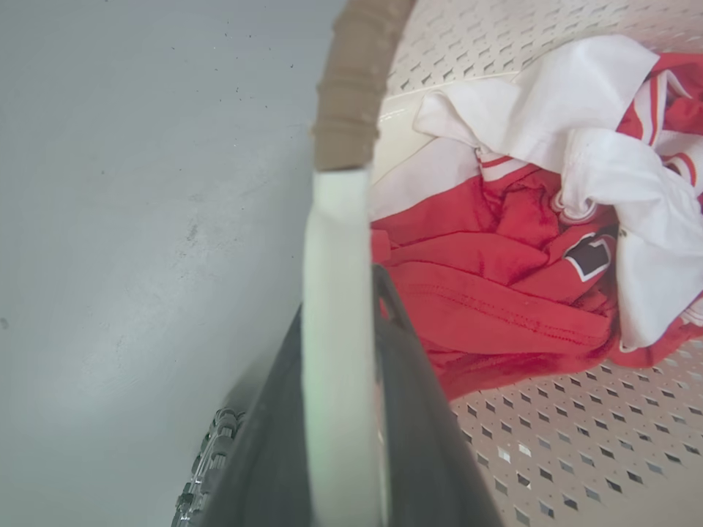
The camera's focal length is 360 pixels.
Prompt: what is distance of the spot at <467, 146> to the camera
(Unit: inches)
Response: 9 in

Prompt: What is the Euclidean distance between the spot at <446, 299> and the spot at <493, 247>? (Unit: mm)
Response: 44 mm

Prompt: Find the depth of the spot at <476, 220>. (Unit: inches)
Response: 9 in

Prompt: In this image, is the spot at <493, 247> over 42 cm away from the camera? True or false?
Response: False

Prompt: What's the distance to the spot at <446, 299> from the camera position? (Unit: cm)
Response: 21 cm

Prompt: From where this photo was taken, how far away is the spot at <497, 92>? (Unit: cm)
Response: 22 cm

